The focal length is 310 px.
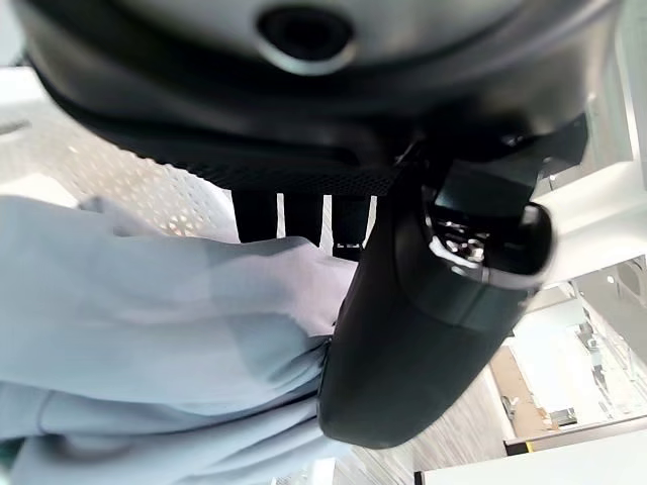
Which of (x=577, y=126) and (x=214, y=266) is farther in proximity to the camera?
(x=214, y=266)

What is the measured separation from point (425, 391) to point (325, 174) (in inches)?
2.59

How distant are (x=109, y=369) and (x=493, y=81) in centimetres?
12.2

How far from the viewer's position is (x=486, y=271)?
0.067 meters

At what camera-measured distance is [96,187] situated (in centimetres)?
30.6

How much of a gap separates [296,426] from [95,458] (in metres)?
0.062

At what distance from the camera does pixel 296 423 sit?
11.4 centimetres

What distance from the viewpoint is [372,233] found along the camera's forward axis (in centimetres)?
7.8

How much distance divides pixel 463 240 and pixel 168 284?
93mm

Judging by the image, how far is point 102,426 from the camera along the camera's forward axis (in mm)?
91

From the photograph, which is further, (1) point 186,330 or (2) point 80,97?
(1) point 186,330

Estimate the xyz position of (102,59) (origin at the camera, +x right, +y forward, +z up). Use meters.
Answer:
(-0.034, 0.044, 0.029)

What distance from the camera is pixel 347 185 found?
0.335 ft

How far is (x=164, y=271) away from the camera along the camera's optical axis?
10.3 centimetres

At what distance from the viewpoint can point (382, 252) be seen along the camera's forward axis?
0.255 ft

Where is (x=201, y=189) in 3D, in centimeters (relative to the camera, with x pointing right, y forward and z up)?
(-15.1, 34.1, 7.3)

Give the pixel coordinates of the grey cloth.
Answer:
[153, 314]

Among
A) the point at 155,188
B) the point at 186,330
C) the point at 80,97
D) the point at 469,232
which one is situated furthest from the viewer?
the point at 155,188
